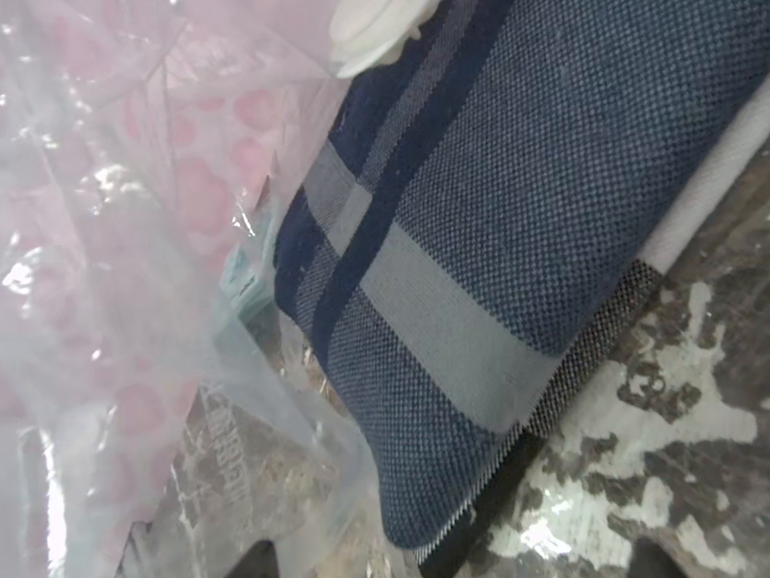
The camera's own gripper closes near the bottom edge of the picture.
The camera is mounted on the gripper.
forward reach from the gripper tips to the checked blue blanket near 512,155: 11.4 centimeters
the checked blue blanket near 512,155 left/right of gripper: Right
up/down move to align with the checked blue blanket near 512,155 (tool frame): Up by 4.5 centimeters
